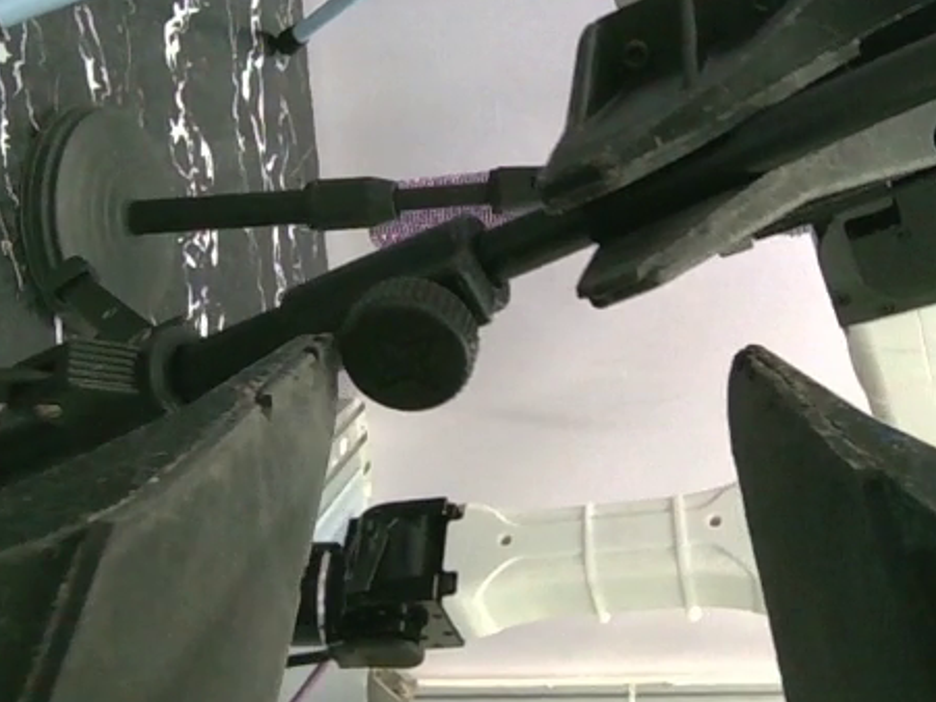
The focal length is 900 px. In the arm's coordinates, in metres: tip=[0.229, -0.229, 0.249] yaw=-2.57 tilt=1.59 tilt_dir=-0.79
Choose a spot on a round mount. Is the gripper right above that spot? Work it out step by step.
Round mount: at (90, 171)
Going straight down, the gripper lands: left of the picture
Gap right in the picture ≈ 0.094 m
Gap up in the picture ≈ 0.233 m
Picture right, in the arm's axes = (cos(yaw), sin(yaw)) = (cos(-2.57), sin(-2.57)) = (-0.841, -0.541)
Picture up, in the arm's axes = (-sin(yaw), cos(yaw)) = (0.541, -0.841)
Move = gap right × picture right + gap up × picture up = 0.094 × (-0.841, -0.541) + 0.233 × (0.541, -0.841) = (0.047, -0.247) m
New position = tip + move = (0.229, -0.229) + (0.047, -0.247) = (0.276, -0.476) m
Length of the move = √(0.047² + (-0.247)²) = 0.251 m
Lined up (within 0.02 m)? 0.251 ≥ 0.02, so no
